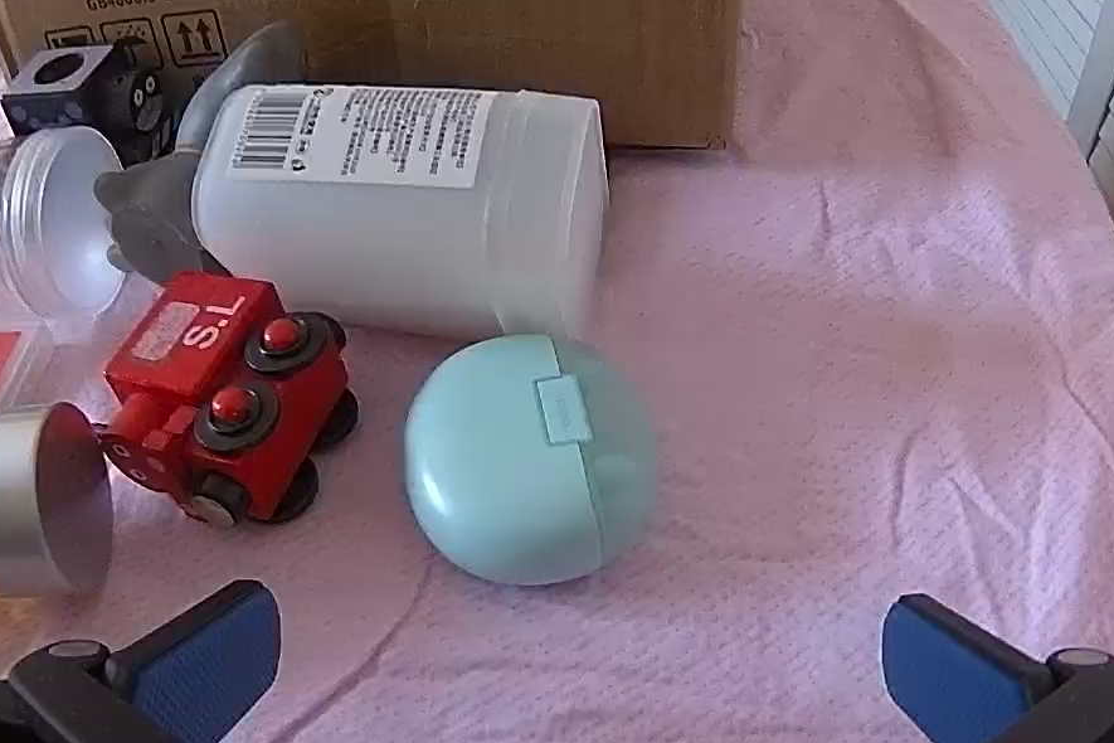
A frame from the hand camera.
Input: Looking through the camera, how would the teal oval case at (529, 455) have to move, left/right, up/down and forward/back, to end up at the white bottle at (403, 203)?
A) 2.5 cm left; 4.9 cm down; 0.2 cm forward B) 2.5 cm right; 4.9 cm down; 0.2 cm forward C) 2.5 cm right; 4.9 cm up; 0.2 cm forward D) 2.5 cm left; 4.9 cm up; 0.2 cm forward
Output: D)
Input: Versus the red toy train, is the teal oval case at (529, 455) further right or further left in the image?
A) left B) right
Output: B)
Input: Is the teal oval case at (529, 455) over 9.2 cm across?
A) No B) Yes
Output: A)
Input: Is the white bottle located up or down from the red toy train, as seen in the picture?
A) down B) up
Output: B)
